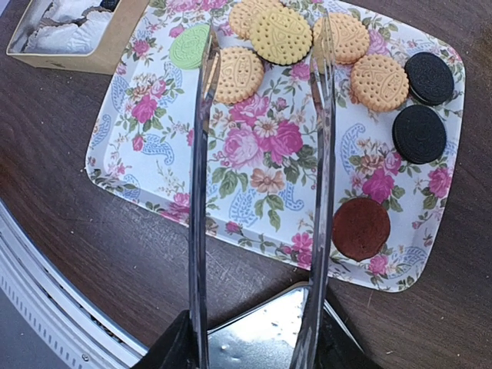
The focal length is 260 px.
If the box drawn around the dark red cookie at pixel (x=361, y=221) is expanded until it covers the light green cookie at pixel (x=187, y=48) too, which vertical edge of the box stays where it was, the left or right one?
right
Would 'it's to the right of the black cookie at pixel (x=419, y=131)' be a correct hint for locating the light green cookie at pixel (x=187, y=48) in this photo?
no
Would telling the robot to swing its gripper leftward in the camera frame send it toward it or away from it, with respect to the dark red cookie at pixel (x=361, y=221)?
away from it
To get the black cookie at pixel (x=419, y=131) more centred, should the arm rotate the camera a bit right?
yes
